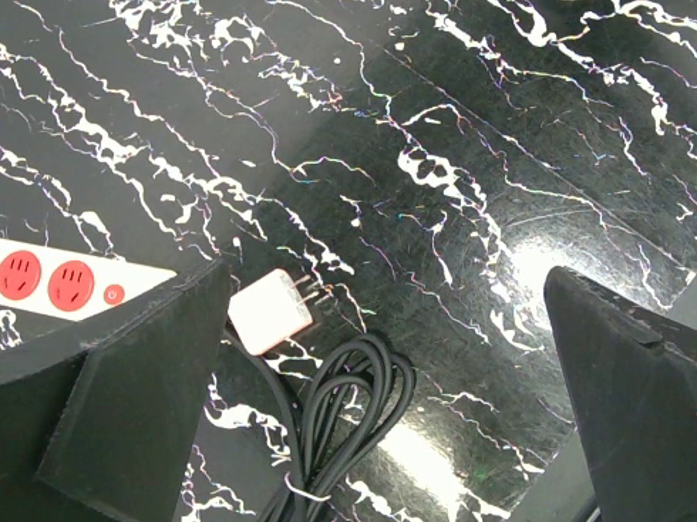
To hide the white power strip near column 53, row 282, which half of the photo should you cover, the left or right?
left

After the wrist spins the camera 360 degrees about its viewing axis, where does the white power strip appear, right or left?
left

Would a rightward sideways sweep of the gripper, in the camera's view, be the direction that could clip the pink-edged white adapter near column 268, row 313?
no

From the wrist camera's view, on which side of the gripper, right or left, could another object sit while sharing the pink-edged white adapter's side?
left

